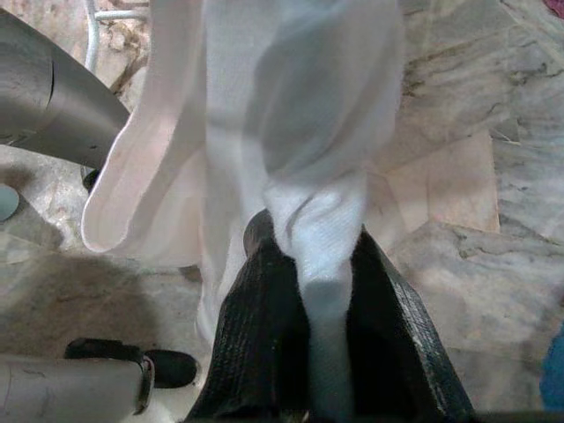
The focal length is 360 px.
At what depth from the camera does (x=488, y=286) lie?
87.1cm

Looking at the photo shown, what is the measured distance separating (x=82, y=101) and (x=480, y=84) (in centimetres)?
116.5

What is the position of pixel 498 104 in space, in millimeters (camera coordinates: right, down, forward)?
(666, -321, 1098)

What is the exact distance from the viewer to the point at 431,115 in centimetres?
104.1

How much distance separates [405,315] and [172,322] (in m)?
0.760

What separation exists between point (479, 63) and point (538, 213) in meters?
0.517

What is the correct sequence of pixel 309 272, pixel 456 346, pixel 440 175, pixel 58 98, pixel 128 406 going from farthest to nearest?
pixel 440 175 → pixel 456 346 → pixel 128 406 → pixel 58 98 → pixel 309 272

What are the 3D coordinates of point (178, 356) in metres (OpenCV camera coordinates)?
(-0.204, 0.291, 0.702)

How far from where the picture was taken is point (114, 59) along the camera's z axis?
0.975 metres

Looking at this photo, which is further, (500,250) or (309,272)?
(500,250)

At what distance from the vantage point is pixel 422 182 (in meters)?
0.954

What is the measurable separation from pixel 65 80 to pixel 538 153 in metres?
1.202

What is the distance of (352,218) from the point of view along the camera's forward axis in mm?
62

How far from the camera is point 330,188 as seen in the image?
0.206ft

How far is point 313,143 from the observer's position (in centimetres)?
6.6

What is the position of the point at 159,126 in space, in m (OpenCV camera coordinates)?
(-0.064, -0.043, 0.186)

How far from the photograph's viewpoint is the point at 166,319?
0.745 m

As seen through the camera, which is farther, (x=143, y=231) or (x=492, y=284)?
(x=492, y=284)

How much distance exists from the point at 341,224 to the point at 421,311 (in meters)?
0.021

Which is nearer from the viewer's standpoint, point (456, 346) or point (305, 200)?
point (305, 200)

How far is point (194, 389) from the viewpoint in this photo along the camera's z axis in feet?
2.323

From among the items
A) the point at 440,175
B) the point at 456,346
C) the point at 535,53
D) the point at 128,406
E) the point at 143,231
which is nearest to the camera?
the point at 143,231

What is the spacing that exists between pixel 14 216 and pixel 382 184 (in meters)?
0.877
